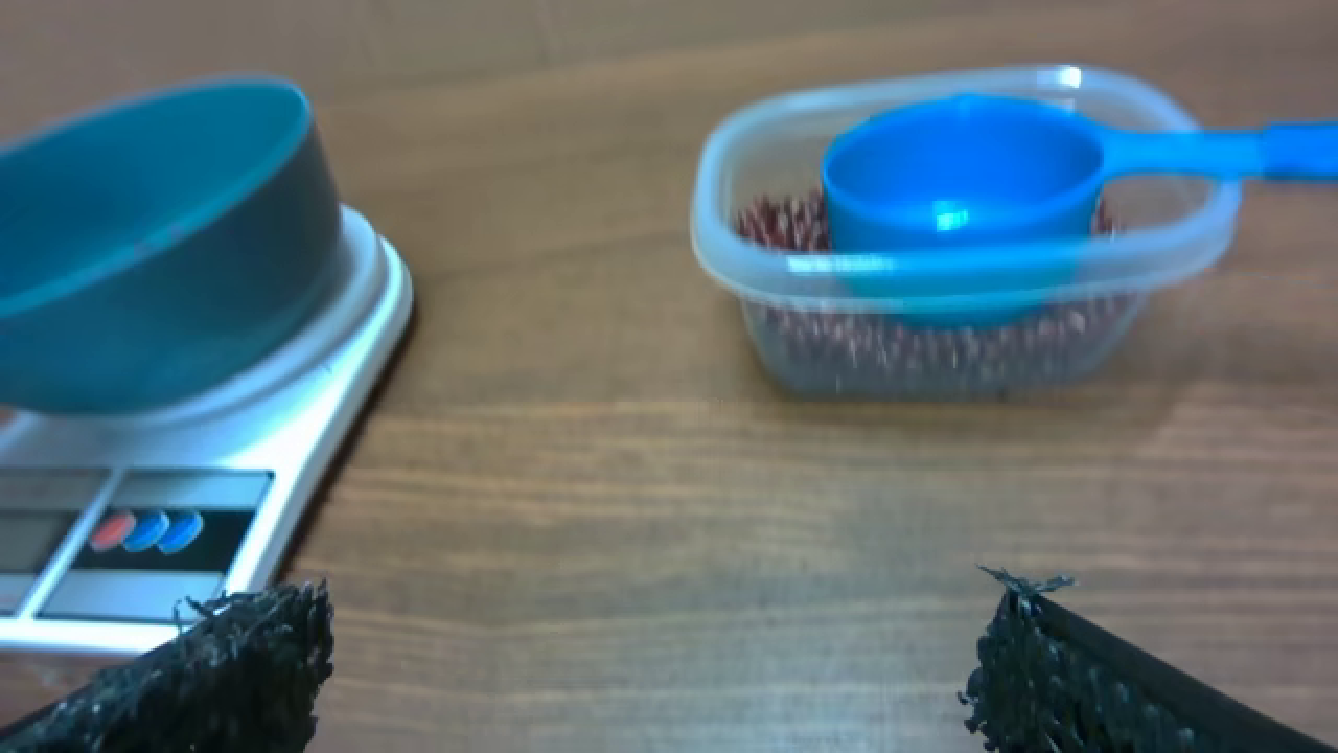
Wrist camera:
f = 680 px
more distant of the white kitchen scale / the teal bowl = The white kitchen scale
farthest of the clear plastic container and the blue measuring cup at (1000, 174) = The blue measuring cup
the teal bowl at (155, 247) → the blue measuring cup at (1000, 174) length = 0.284 meters
